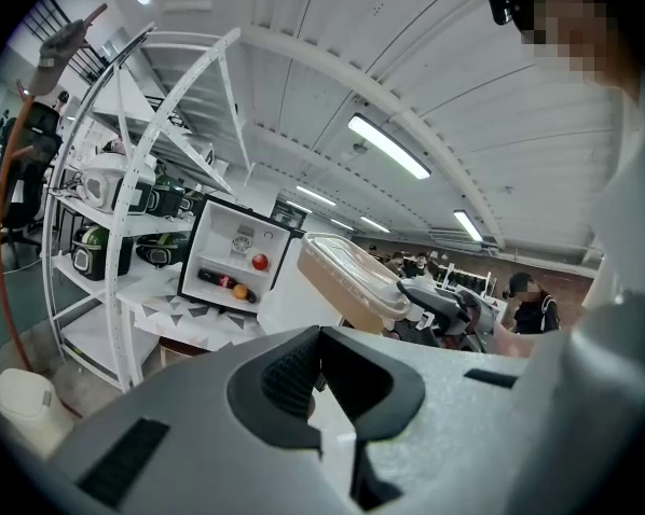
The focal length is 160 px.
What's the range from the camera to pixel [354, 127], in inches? 55.3 in or so.
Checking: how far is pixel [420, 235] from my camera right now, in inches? About 172.6 in from the camera.
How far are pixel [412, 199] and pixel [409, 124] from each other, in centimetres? Straight line: 221.0 cm.
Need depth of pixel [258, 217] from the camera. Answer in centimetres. I'd say 63.4 cm.
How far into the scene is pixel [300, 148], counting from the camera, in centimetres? Around 274.3 cm.
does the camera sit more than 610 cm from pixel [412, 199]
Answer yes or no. No.
